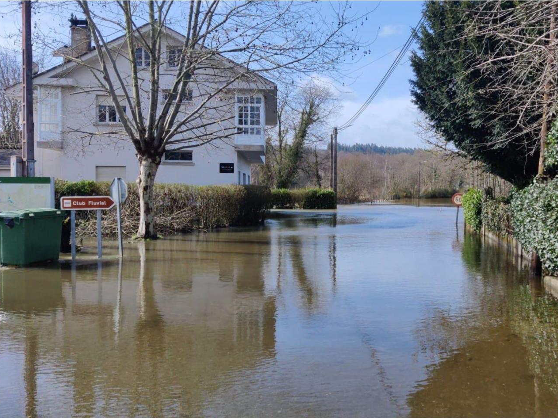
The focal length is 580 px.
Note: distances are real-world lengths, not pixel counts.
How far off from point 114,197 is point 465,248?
9.23m

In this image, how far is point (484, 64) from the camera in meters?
7.92

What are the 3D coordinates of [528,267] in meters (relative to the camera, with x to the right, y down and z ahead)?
(5.21, 1.22, 11.77)

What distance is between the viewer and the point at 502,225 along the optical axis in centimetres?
1653

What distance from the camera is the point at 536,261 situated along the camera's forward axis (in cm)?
1044

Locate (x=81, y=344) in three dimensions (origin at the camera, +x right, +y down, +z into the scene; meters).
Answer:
(-2.05, 1.41, 6.11)

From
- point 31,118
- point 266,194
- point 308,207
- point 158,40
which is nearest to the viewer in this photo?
point 31,118

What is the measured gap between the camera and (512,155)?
15.0 meters

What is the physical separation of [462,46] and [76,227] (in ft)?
40.8

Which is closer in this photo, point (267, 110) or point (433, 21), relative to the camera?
point (433, 21)

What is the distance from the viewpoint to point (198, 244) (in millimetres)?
16160

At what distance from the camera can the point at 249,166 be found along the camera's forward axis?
38.9 m

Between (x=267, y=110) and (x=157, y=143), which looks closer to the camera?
(x=157, y=143)

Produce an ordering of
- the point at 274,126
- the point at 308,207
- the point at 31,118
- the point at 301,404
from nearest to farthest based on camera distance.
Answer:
the point at 301,404, the point at 31,118, the point at 274,126, the point at 308,207

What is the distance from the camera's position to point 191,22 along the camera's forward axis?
15.9 meters

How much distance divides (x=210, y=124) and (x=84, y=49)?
1160 centimetres

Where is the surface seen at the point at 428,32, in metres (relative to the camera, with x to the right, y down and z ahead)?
(4.72, -5.60, 17.97)

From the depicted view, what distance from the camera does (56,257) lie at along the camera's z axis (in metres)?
12.2

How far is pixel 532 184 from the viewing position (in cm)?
1103

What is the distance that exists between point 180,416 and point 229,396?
0.49 meters

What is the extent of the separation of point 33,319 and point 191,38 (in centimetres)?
1055

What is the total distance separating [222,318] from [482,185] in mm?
25003

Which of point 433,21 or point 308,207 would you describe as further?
point 308,207
